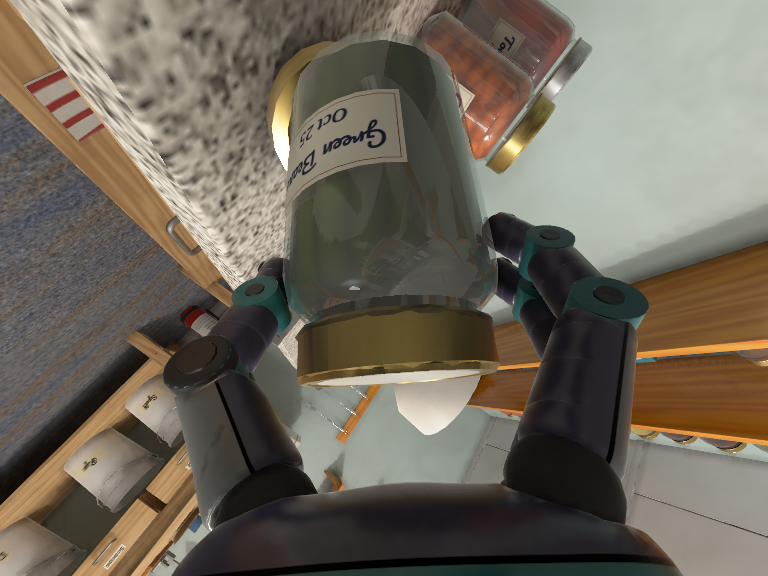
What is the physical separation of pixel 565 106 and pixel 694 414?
0.870 metres

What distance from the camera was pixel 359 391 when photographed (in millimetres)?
2442

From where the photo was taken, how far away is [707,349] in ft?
1.833

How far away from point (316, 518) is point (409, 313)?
0.154 feet

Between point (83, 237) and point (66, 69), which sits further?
point (83, 237)

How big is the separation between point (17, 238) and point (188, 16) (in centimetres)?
136.5

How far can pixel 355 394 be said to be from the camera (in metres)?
2.477

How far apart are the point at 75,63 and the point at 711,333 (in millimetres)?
864

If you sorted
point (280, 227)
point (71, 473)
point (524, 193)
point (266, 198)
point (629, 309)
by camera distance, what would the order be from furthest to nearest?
point (71, 473) → point (524, 193) → point (280, 227) → point (266, 198) → point (629, 309)

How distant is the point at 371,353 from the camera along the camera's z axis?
7.4cm

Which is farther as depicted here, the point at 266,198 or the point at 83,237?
the point at 83,237

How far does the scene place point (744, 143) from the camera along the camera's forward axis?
498 mm

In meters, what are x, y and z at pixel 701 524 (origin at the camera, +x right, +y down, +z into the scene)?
(1.188, 0.885, 1.116)

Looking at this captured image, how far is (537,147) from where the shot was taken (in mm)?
689

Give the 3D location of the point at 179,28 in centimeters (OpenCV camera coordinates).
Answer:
(-6.3, -8.0, 9.2)

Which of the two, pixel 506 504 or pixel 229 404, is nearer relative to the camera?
pixel 506 504

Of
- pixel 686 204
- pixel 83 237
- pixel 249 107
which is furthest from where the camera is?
pixel 83 237

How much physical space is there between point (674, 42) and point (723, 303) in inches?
18.60

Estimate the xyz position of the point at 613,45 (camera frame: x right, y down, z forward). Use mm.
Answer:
(382, -404, 496)

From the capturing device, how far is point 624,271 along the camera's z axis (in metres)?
0.809

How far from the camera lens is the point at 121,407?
1.741 m

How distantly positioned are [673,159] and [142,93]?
0.806m

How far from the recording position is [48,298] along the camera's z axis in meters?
1.143
